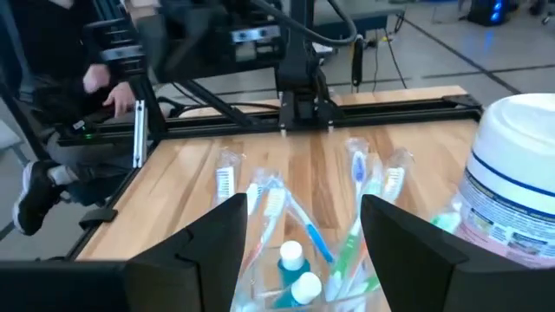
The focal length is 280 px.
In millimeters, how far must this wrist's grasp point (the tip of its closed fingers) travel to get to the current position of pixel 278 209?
152

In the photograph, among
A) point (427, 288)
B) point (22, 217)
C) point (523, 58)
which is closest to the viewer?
point (427, 288)

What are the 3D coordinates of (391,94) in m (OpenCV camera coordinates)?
(0.302, -0.166, 0.742)

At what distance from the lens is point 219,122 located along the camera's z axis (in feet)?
2.29

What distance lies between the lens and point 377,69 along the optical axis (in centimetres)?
314.9

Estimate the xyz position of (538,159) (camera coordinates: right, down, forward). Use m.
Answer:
(0.184, 0.002, 0.196)

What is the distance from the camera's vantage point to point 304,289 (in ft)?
0.85

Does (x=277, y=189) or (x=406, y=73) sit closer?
(x=277, y=189)

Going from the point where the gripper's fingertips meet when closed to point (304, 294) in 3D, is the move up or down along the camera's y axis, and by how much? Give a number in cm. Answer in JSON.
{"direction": "down", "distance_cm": 10.9}

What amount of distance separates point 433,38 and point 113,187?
169.02 inches

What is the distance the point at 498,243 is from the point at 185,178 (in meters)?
0.49

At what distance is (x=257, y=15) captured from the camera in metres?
0.25

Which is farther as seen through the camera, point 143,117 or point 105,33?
point 143,117

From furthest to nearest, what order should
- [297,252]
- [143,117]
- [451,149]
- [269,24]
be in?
[143,117]
[451,149]
[297,252]
[269,24]

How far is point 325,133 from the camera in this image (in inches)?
25.00

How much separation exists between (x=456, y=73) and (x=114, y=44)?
3393mm

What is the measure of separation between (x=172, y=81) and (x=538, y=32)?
16.301ft

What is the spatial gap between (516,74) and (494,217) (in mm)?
3366

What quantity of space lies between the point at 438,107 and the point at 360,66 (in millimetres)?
1007

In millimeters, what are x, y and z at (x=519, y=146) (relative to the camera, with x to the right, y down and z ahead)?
(177, -7, 204)

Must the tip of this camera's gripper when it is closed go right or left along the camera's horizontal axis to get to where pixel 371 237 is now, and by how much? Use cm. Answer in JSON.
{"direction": "right", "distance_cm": 2.1}

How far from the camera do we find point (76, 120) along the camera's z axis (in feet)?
2.31

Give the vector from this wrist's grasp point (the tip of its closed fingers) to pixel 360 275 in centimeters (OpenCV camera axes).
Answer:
(7.0, 9.6, 16.2)

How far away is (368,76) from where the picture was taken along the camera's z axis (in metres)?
3.02

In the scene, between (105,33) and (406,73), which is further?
(406,73)

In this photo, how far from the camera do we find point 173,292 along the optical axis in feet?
0.16

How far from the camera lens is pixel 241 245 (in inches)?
3.78
